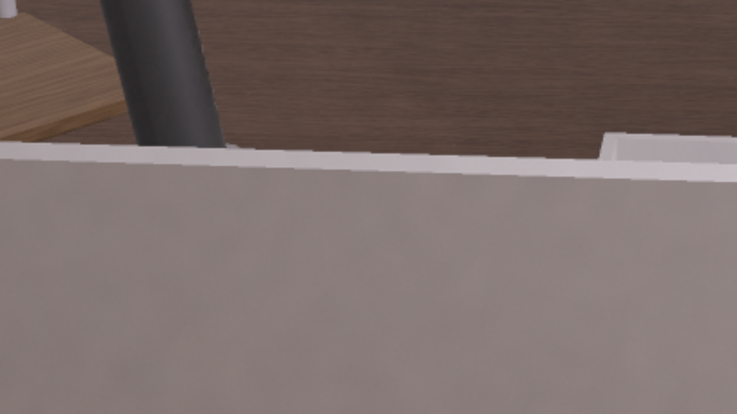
Is the surface at (x=184, y=50) further away from the camera than the surface at (x=636, y=157)?
A. Yes B. No
B.
What's the distance from my viewpoint to the surface at (x=93, y=95)?
A. 8.48 m B. 15.59 m C. 2.51 m D. 4.62 m
C.
What's the camera depth reading for the surface at (x=714, y=152)?
A. 2.90 m B. 0.93 m C. 0.53 m D. 1.64 m
D.
Please estimate how far the surface at (x=714, y=152) lies from the surface at (x=184, y=50).
A. 0.76 m B. 0.53 m C. 1.08 m D. 0.37 m
B.
Less than 1.3 m between the lens and the surface at (x=34, y=70)?
A. No B. Yes
A.
Find the depth of the surface at (x=618, y=147).
A. 4.54 m B. 1.66 m C. 2.75 m D. 7.52 m
B.
depth from camera for the surface at (x=734, y=143)
A. 1.64 m B. 3.09 m
A.
I'm wondering how far the surface at (x=734, y=143) is from the surface at (x=93, y=95).
A. 1.12 m B. 0.54 m
A.
